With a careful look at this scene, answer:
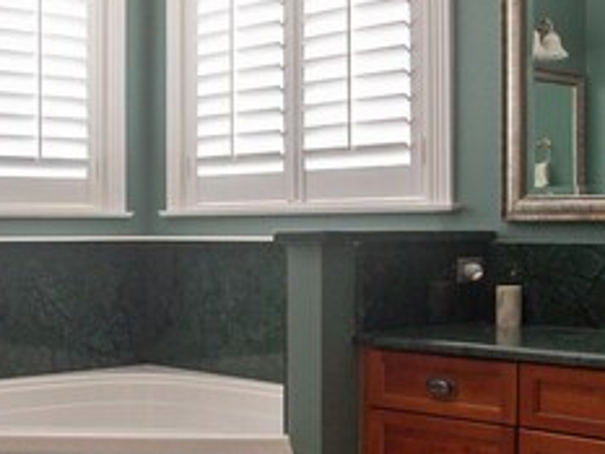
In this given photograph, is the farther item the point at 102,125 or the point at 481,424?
the point at 102,125

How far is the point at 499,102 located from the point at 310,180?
2.59ft

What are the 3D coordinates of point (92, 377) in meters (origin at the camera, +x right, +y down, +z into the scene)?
(-0.80, 0.57, 4.32)

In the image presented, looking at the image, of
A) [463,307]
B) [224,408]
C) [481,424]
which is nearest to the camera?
[481,424]

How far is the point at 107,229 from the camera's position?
4523 millimetres

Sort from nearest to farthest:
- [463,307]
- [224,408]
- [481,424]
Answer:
[481,424]
[463,307]
[224,408]

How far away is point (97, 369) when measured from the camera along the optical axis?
444 centimetres

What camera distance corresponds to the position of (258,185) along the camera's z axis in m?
4.25

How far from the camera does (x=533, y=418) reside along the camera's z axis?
9.16 feet

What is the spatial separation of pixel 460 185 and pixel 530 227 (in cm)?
29

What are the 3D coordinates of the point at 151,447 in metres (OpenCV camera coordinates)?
(-0.40, 0.59, 3.06)

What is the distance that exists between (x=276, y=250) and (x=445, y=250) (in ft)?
2.79

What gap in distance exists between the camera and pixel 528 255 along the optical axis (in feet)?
11.3

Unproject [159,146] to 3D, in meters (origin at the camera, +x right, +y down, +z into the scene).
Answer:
(-0.58, -0.32, 4.63)

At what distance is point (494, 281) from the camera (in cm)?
350

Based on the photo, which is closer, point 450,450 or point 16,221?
point 450,450

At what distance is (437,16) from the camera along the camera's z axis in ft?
12.1

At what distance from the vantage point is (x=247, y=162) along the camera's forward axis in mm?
4279

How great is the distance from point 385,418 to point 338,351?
22 cm

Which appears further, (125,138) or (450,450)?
(125,138)

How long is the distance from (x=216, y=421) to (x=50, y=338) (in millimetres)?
709

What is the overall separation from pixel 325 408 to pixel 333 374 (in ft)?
0.30

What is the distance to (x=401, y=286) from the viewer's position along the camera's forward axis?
329 centimetres
